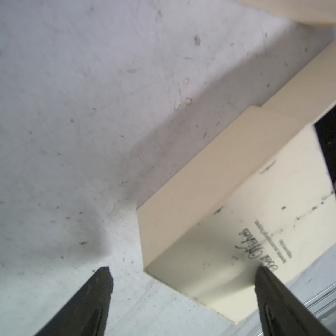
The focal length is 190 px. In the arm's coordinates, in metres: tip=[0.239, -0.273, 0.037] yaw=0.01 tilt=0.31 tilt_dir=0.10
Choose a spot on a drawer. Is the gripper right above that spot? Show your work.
Drawer: at (332, 81)
Spot straight below the gripper: (175, 274)
Error right in the image ≈ 0.065 m
Error up in the image ≈ 0.083 m
Image right, in the arm's axes = (cos(yaw), sin(yaw)) = (cos(0.01), sin(0.01)) = (1.000, 0.010)
Image up, in the arm's axes = (-sin(yaw), cos(yaw)) = (-0.010, 1.000)
Move = error right * image right + error up * image up = 0.065 * (1.000, 0.010) + 0.083 * (-0.010, 1.000) = (0.064, 0.084) m
Goal = tip + move = (0.239, -0.273) + (0.064, 0.084) = (0.303, -0.189) m
Distance to move = sqrt(0.064^2 + 0.084^2) = 0.106 m
Lined up (within 0.02 m)? 0.106 >= 0.02, so no
